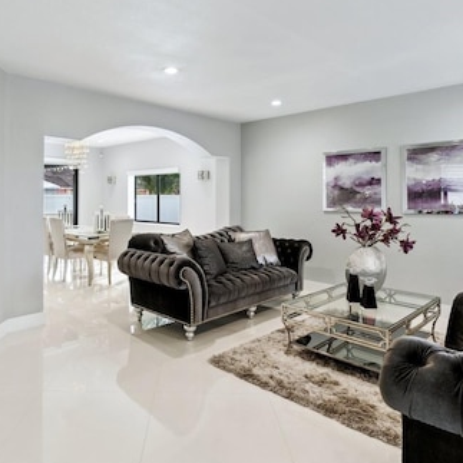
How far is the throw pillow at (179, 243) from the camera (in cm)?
413.3
